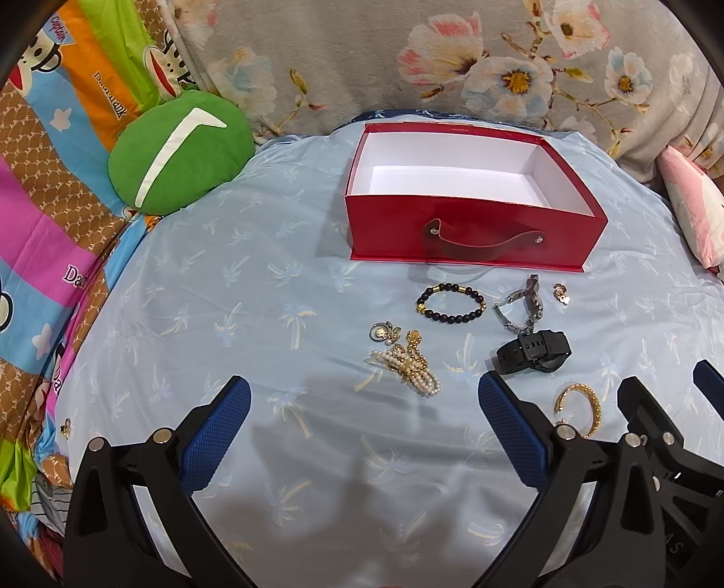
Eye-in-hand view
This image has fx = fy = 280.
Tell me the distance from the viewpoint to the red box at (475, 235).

About 29.1 cm from the camera.

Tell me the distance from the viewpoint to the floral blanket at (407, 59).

About 40.4 cm from the camera.

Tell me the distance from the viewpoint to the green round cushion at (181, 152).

About 45.2 cm from the camera.

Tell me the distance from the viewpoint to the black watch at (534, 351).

About 20.7 cm from the camera.

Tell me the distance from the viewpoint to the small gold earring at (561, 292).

About 27.8 cm from the camera.

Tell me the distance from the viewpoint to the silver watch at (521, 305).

About 27.9 cm from the camera.

